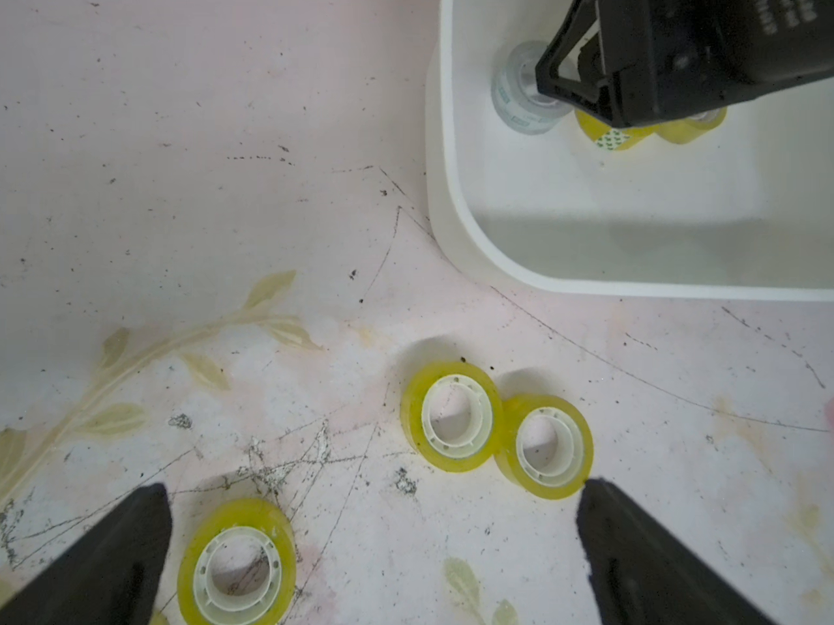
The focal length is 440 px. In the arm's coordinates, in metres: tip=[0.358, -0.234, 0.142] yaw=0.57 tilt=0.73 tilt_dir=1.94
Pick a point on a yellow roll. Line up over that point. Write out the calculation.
Yellow roll: at (227, 620)
Where the gripper would land: (331, 437)
Offset right in the picture ≈ -0.042 m
Offset up in the picture ≈ -0.064 m
Picture right, in the arm's axes = (cos(yaw), sin(yaw)) = (cos(0.57), sin(0.57)) = (0.842, 0.540)
Picture up, in the arm's axes = (-sin(yaw), cos(yaw)) = (-0.540, 0.842)
Move = offset right * picture right + offset up * picture up = -0.042 * (0.842, 0.540) + (-0.064) * (-0.540, 0.842) = (-0.001, -0.077) m
Goal = tip + move = (0.358, -0.234) + (-0.001, -0.077) = (0.357, -0.311) m
Distance to move = sqrt((-0.001)^2 + (-0.077)^2) = 0.077 m
Lined up to begin with (within 0.02 m)? 0.077 >= 0.02, so no
